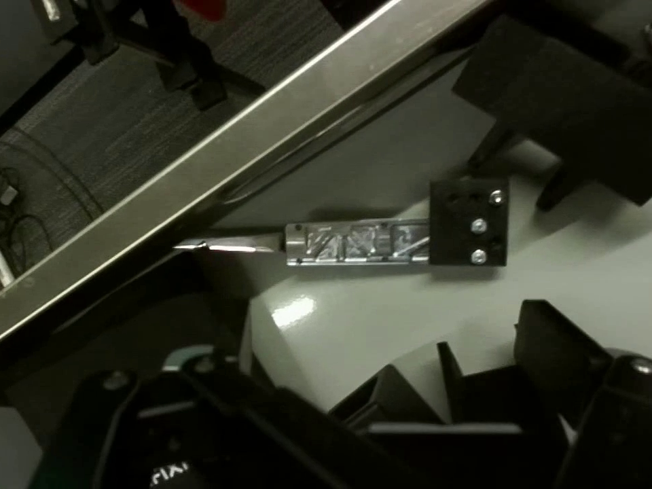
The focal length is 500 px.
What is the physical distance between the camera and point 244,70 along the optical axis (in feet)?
3.572

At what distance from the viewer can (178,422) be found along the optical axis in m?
0.110

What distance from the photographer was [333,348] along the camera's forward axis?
0.803 ft

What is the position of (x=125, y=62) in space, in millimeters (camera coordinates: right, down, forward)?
(-481, -437, 1171)

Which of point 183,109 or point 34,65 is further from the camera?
point 183,109

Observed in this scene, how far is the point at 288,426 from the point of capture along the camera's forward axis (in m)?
0.087

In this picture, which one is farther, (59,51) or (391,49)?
(59,51)

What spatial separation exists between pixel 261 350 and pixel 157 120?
1039mm

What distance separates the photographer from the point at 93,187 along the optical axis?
48.55 inches

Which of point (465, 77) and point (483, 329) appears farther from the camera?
point (483, 329)

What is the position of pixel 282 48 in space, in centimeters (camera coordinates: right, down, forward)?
(-9.3, -41.8, 106.1)

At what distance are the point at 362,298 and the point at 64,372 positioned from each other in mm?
153

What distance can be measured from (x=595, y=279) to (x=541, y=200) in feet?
0.141

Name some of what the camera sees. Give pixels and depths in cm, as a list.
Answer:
- metal strip [358, 242]: 22.2 cm

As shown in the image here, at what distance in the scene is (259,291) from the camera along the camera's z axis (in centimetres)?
25.1

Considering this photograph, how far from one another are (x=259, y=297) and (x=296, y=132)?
0.367ft

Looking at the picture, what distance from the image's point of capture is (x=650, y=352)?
20.9 centimetres

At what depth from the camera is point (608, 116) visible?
0.545 ft
